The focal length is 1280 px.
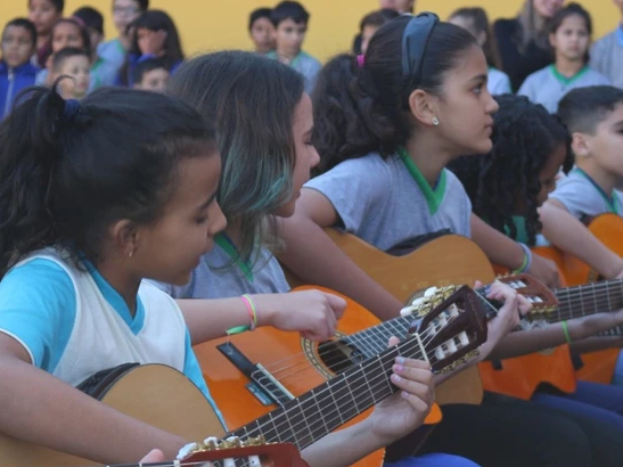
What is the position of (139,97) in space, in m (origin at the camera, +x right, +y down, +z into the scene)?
(-0.31, -0.25, 2.36)

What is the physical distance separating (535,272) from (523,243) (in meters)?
0.29

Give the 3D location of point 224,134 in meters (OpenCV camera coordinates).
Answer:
(-0.20, -0.23, 3.02)

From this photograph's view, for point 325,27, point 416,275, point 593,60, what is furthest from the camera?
point 325,27

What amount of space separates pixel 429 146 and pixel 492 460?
95 centimetres

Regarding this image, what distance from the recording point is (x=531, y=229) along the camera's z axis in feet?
14.3

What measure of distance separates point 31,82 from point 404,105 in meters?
5.17

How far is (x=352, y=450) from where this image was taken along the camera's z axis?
264 cm

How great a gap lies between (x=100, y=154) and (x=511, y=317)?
4.77 feet

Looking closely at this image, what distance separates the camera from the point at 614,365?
4544mm

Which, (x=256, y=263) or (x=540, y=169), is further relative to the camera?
(x=540, y=169)

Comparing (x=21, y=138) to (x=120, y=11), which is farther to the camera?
(x=120, y=11)

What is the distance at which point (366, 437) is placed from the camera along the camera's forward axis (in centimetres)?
266

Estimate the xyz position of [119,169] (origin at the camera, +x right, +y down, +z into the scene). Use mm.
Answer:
(-333, -111, 2244)

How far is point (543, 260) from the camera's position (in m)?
4.21

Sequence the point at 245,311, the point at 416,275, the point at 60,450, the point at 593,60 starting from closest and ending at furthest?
the point at 60,450 → the point at 245,311 → the point at 416,275 → the point at 593,60

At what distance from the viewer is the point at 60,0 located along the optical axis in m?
9.52

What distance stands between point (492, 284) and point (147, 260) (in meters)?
1.38

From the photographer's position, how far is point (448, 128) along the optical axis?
12.3 feet

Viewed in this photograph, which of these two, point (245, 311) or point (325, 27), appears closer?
point (245, 311)

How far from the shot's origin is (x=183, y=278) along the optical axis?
7.72 feet

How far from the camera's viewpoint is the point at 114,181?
2.24 meters

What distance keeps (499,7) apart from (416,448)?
663 centimetres
